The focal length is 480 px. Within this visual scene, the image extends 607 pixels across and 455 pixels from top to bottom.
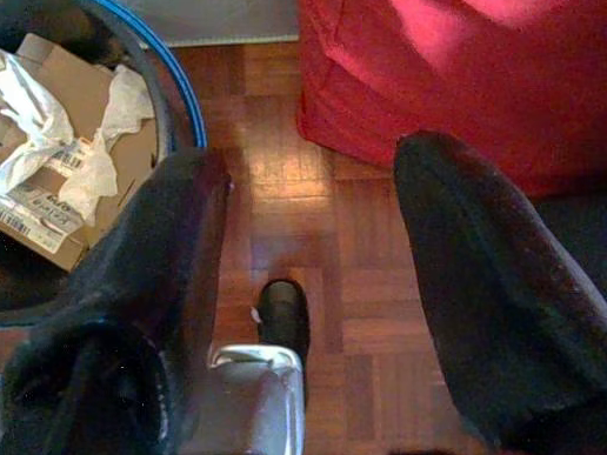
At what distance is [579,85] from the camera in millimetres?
338

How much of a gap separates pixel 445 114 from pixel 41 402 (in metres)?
0.395

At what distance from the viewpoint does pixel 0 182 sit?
509 mm

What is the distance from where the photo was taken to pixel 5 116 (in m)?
0.507

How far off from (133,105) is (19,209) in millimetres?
168

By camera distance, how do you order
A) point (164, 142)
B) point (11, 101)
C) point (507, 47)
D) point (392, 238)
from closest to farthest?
point (507, 47) → point (164, 142) → point (11, 101) → point (392, 238)

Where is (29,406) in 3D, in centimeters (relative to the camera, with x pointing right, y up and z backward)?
(-3.5, -2.3, -6.2)

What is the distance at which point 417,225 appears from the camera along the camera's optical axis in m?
0.092

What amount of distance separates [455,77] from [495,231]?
1.027 ft

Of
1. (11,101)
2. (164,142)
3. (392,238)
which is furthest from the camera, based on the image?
(392,238)

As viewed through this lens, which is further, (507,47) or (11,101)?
(11,101)

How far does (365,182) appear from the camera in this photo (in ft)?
2.159

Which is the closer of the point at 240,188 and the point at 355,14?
the point at 355,14

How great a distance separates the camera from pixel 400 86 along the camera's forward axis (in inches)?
14.97

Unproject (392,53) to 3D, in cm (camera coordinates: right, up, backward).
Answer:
(6.3, 12.5, -33.7)

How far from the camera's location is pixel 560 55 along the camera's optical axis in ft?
1.008

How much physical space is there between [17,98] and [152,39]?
0.553 ft

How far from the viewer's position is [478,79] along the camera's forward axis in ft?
1.126

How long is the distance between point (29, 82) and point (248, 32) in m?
0.281

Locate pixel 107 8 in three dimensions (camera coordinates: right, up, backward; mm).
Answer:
(-168, 188, -402)

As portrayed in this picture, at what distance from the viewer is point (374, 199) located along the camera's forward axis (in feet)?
2.161

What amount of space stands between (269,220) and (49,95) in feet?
1.009

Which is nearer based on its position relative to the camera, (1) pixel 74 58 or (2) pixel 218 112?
(1) pixel 74 58
